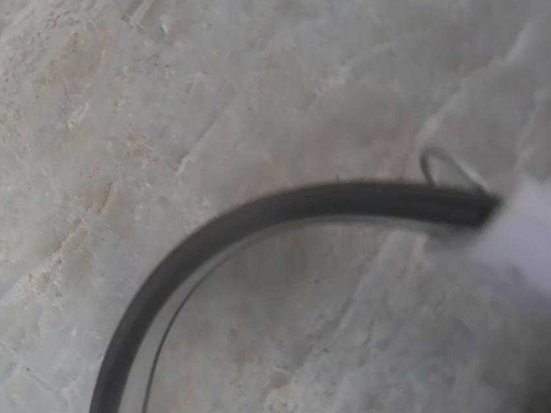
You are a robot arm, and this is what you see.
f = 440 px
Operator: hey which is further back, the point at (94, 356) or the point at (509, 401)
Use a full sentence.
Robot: Measured from the camera, the farther of the point at (94, 356) and the point at (509, 401) is the point at (509, 401).
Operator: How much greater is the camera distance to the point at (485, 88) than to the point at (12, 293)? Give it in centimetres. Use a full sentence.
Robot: The point at (485, 88) sits deeper in the scene than the point at (12, 293), by 4.0 centimetres.
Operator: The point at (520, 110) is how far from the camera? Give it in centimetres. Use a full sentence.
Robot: Along the camera's viewing axis, the point at (520, 110) is 17.5 centimetres out.
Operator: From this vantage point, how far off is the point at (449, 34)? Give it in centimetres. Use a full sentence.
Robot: The image puts the point at (449, 34) at a depth of 17.6 centimetres.
